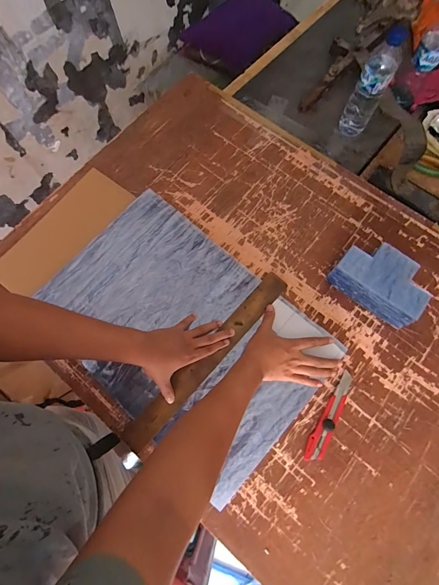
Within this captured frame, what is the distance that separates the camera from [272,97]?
81.4 cm

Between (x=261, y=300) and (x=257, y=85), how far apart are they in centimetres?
65.4

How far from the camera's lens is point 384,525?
0.511 metres

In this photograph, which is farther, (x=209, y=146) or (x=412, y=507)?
(x=209, y=146)

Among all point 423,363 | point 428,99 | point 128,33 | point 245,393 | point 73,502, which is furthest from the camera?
point 128,33

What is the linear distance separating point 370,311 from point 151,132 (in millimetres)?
686

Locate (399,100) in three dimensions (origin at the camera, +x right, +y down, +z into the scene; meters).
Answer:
(0.479, -0.512, 0.790)

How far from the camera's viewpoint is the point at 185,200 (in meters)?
0.709

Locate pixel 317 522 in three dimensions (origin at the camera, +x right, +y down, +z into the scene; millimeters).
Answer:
(169, 398, 512)

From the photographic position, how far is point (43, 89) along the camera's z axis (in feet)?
2.938

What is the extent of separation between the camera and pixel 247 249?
66.9 cm

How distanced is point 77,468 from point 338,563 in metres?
0.460

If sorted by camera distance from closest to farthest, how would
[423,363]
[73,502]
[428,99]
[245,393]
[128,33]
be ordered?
[73,502] → [245,393] → [423,363] → [428,99] → [128,33]

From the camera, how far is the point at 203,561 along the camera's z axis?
83.9 cm

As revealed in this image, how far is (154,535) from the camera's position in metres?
0.289

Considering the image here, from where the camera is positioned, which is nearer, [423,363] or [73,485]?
[73,485]

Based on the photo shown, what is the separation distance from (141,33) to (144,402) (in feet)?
3.965

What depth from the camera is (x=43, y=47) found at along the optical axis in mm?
830

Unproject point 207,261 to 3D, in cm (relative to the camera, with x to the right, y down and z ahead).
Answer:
(-2.7, -6.8, 65.7)

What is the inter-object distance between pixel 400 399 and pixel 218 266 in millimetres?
445

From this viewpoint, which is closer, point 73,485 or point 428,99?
point 73,485

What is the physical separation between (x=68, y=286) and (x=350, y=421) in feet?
2.078

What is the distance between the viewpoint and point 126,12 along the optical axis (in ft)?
3.102
